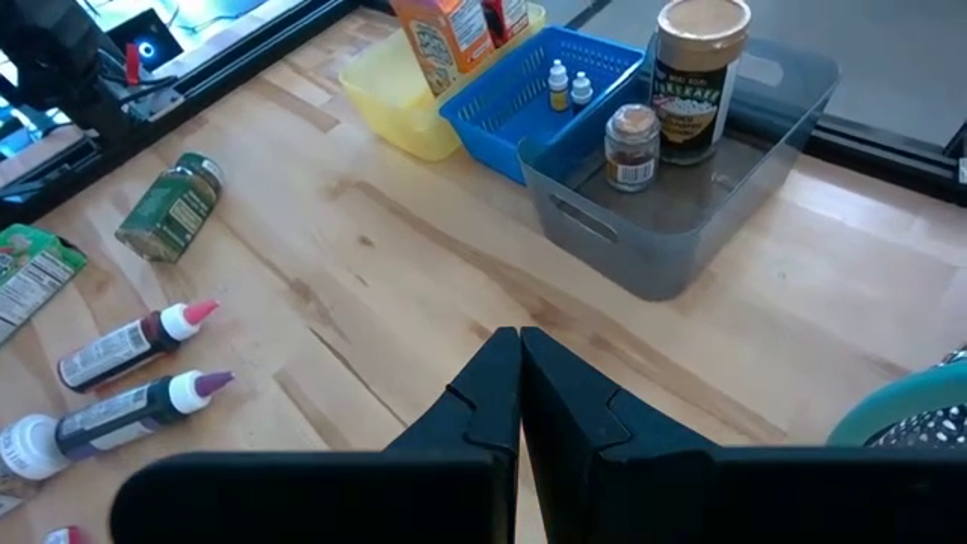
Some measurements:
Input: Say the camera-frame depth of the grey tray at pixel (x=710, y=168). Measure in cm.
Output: 39.8
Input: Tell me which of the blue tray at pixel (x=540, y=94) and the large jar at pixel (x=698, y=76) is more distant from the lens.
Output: blue tray
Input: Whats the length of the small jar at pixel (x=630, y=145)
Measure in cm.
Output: 6.6
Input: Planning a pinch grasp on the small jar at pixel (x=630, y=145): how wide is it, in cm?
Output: 3.9
